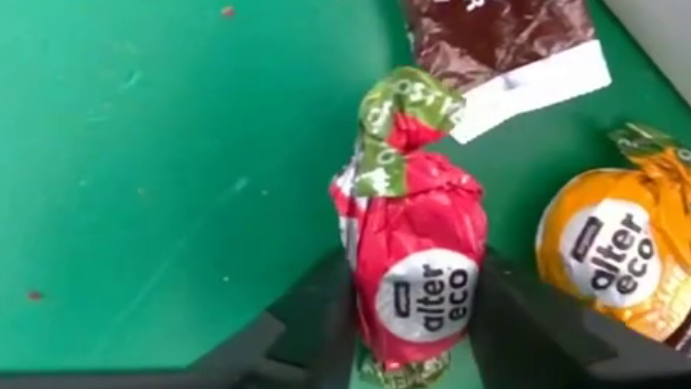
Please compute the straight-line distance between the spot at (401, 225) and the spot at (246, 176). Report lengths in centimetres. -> Approximately 3.5cm.
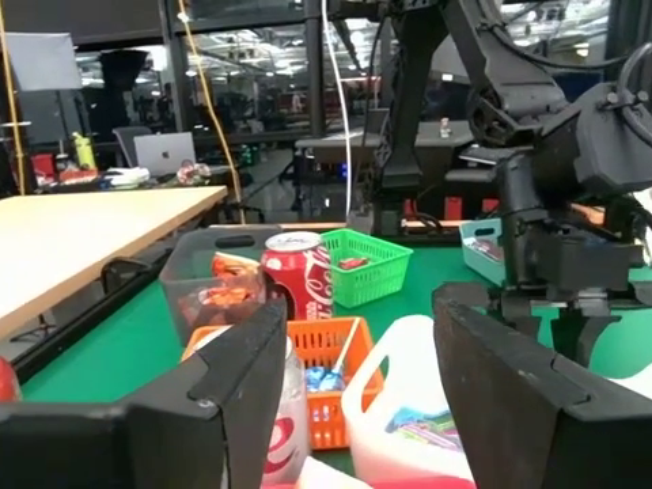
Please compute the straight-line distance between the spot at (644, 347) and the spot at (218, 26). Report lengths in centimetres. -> Approximately 355.3cm.
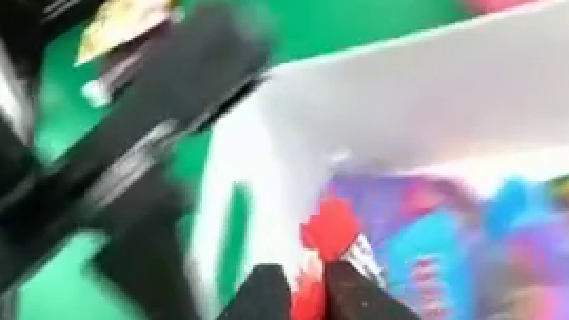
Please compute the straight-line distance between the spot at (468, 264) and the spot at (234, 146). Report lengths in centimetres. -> Approximately 11.0cm.
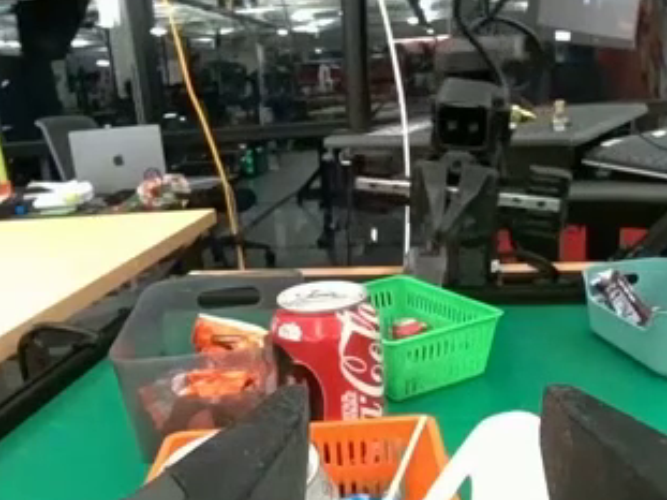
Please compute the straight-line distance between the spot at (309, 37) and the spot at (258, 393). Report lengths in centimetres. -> Approximately 327.5cm.
